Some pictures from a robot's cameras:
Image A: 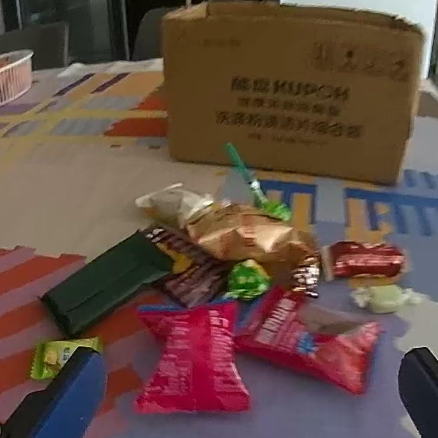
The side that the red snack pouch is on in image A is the right.
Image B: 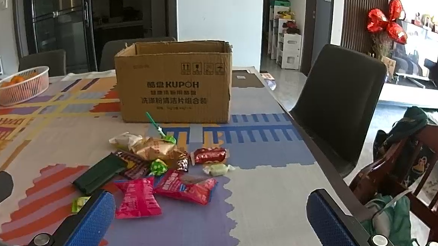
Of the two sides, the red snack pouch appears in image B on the left.
